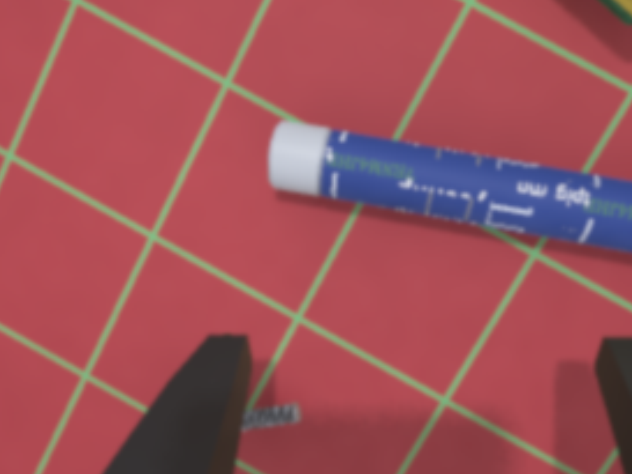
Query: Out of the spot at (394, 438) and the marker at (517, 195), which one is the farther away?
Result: spot at (394, 438)
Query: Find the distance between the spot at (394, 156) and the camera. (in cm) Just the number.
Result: 16.1
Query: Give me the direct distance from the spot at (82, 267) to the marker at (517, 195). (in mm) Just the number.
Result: 129
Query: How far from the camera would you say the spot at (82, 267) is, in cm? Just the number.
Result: 19.4
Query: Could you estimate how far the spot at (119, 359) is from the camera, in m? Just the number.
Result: 0.194
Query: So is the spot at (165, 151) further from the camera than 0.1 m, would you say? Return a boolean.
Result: true
